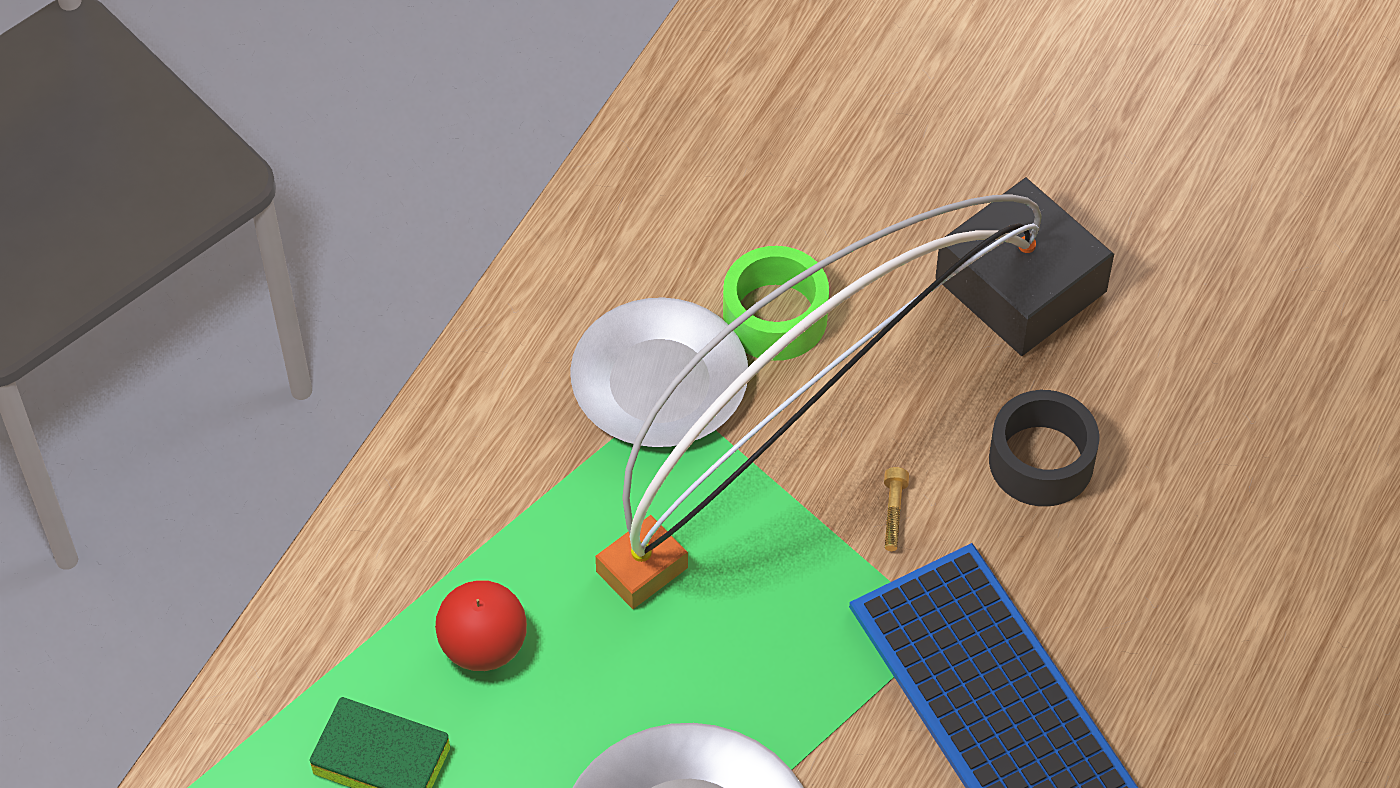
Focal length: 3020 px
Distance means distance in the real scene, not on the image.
[INFO] direct distance the spot at pixel (305,656)–the spot at pixel (790,270): 2 ft.
[INFO] the spot at pixel (836,337) depth from viewpoint: 10 ft.
[INFO] distance from the sponge at (378,749) to the spot at pixel (166,481): 4 ft.
[INFO] depth to the plate at (647,362): 9 ft.
[INFO] the bolt at (896,486) to the plate at (647,362) dist: 1 ft.
